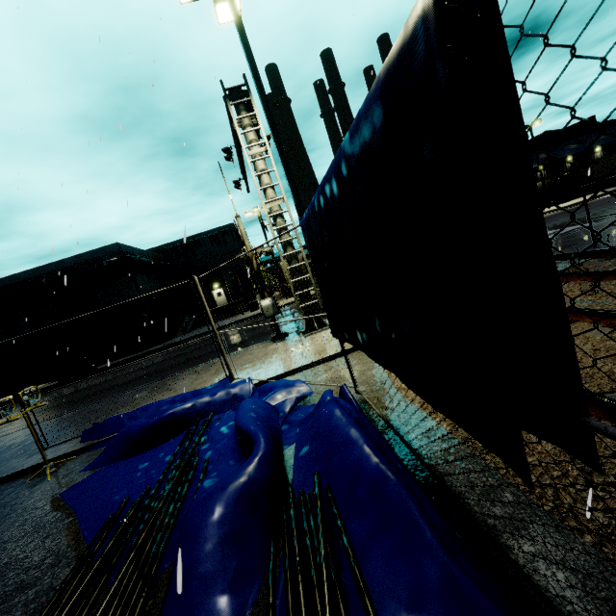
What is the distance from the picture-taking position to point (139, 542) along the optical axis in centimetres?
326

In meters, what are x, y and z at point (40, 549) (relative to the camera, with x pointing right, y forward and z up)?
(-3.61, 4.16, -3.26)

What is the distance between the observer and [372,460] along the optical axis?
10.3 feet

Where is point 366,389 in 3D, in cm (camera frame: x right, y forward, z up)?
(107, 565, -149)

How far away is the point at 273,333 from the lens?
52.5 feet

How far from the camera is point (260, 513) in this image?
298 centimetres

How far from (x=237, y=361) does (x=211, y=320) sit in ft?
9.86

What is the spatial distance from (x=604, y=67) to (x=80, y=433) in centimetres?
1128

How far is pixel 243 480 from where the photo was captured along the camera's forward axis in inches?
125

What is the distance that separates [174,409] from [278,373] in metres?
2.54

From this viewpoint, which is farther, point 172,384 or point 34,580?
point 172,384

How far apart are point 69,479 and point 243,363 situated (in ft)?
17.1

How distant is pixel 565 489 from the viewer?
247 centimetres

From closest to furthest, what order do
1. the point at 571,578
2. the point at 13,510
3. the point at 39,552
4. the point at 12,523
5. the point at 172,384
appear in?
the point at 571,578 → the point at 39,552 → the point at 12,523 → the point at 13,510 → the point at 172,384

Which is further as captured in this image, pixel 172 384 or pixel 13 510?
pixel 172 384

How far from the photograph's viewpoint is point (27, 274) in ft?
94.3

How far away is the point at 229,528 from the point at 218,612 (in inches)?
21.8

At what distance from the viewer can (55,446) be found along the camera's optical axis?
26.8 feet

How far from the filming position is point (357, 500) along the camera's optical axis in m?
2.96

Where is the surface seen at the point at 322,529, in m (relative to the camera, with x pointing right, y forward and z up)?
(0.13, 2.59, -1.87)

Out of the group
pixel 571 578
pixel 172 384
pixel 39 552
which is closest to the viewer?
pixel 571 578

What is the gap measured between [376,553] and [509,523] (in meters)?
1.08
